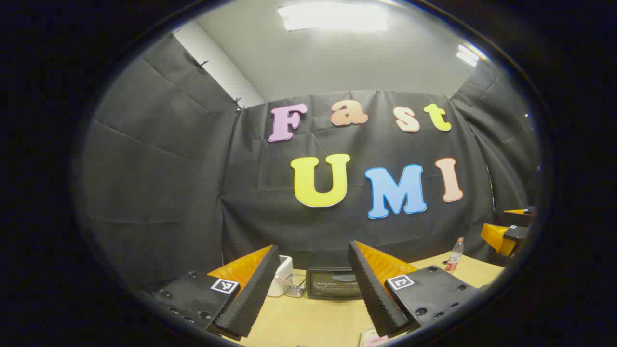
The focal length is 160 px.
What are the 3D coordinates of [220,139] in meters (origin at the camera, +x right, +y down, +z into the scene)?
(-0.649, -0.306, 0.963)

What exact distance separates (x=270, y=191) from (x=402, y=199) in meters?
0.78

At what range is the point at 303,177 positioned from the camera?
0.89m

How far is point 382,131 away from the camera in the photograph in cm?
89.9

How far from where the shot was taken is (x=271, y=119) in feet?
3.65

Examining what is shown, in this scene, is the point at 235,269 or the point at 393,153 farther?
the point at 393,153

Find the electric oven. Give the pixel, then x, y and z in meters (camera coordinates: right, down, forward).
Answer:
(334, 283), at (0.094, 0.447, 0.434)

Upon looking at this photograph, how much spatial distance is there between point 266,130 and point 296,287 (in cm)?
111.9

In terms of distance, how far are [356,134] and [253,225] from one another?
0.92 m

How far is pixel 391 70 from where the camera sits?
1.66 m

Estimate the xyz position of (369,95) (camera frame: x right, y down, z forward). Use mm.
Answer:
(493, -751, 1022)

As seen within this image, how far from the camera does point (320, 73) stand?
6.569ft

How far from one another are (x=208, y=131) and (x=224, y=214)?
2.117ft

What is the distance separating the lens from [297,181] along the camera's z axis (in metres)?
0.89

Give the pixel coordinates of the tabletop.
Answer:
(309, 322)

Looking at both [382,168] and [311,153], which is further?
[311,153]

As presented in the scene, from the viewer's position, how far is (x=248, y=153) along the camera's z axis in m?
1.04

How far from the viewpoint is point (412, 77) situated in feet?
5.33

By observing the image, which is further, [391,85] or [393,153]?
[391,85]
